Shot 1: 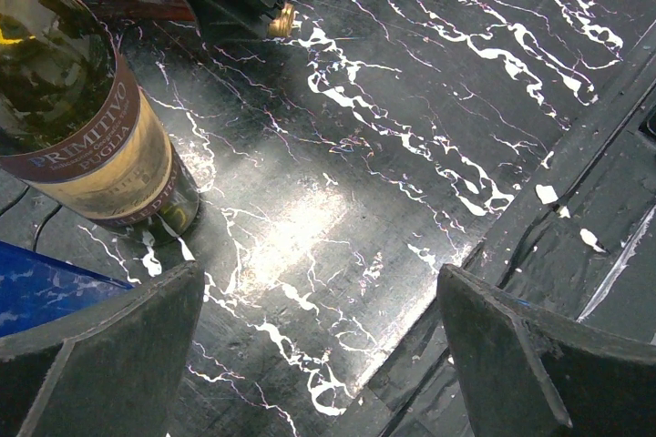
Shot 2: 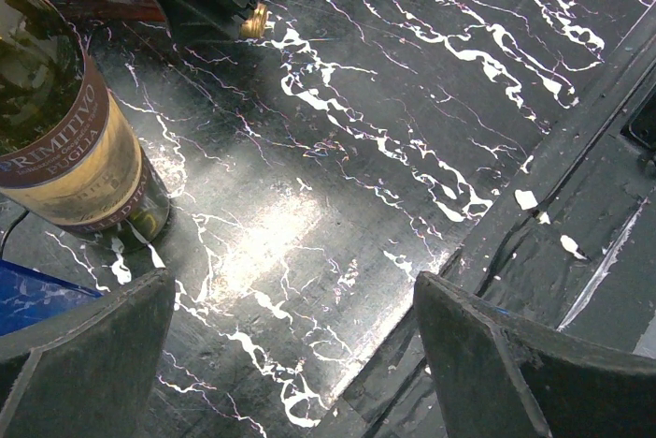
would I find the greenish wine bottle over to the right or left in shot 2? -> left
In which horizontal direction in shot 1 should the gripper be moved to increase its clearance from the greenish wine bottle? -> right
